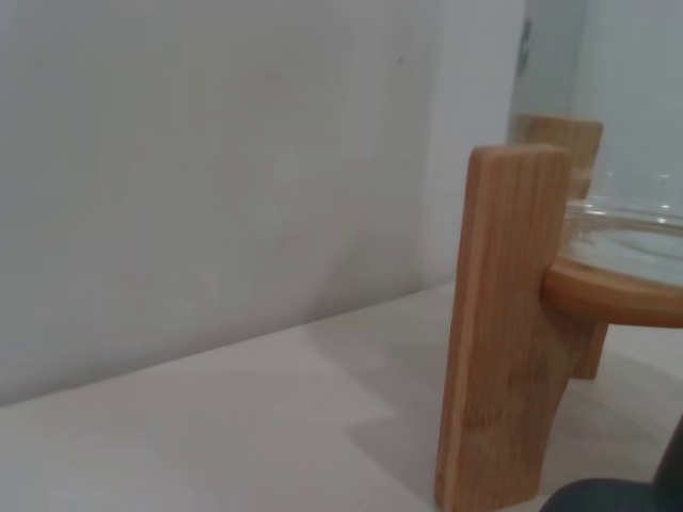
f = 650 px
what is distance between the point at (356, 140) and the point at (486, 446)
I need it in centimeters. Number only.
22.4

what is distance of the point at (409, 415) to the camera
I need it in centimeters. Number only.
32.3

Of the point at (356, 140) and the point at (476, 382), is the latter farther from the camera?
no

How far is the point at (486, 446) from where the picture was taken, in centimeters? Number only.
24.3

Tell me if the point at (148, 269) is farther away than the point at (495, 467).
yes

How far is the point at (356, 470) from where the picture was taken, in centimeters? Number only.
28.0

The point at (409, 415) and the point at (495, 467): distance, in centimeters? Number only.
7.8

